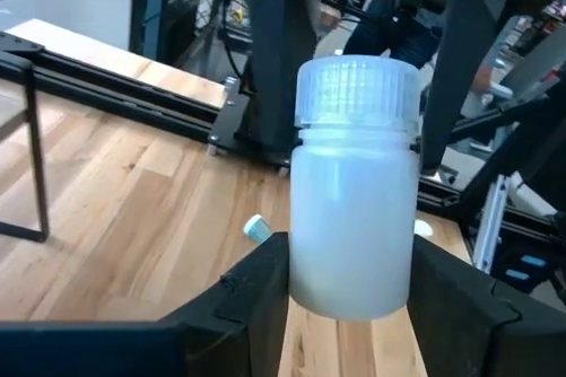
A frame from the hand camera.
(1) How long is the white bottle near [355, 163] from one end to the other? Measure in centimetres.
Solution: 6.4 centimetres
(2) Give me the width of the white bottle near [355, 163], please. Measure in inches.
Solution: 1.3 inches
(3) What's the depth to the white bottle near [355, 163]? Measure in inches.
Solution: 3.4 inches
